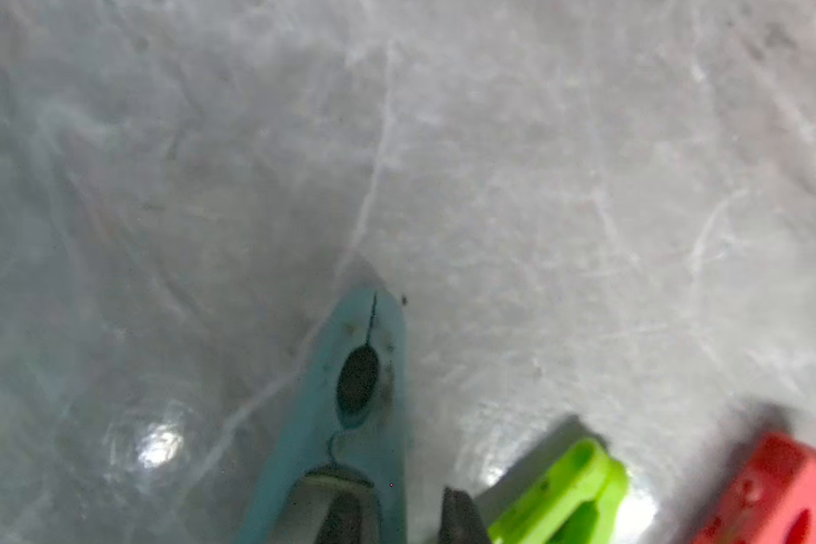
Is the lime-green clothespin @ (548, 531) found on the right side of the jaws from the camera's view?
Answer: yep
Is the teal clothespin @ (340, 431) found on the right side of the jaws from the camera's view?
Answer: nope
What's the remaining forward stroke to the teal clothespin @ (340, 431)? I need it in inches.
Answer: The teal clothespin @ (340, 431): 0.4 inches.
